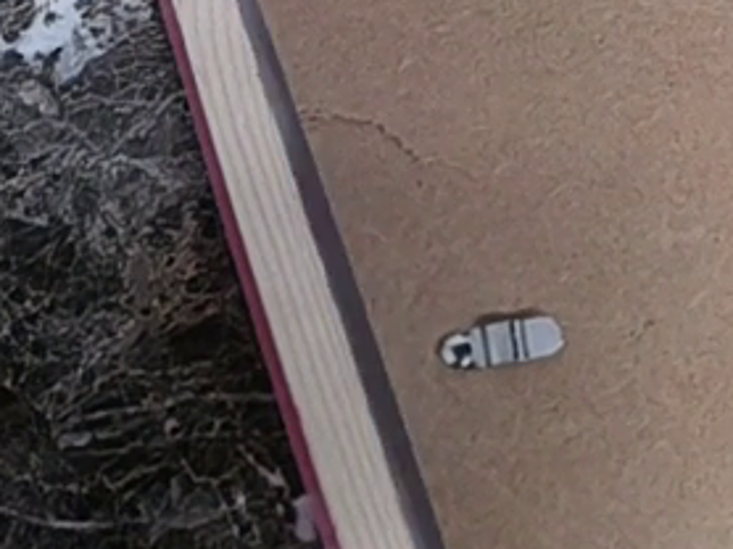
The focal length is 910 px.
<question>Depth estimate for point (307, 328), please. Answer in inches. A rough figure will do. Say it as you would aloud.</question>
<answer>Seven inches</answer>
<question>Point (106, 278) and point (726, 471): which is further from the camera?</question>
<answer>Point (106, 278)</answer>
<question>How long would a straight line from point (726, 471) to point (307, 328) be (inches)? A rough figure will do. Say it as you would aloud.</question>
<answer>Four inches</answer>
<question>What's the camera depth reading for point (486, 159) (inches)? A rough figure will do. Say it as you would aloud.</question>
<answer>Seven inches</answer>
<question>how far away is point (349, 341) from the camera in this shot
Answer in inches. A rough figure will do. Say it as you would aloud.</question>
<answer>Seven inches</answer>
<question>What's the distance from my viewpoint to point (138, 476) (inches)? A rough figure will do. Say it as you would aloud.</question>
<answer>Seven inches</answer>
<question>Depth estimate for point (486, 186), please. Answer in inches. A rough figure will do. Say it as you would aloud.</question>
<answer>Seven inches</answer>
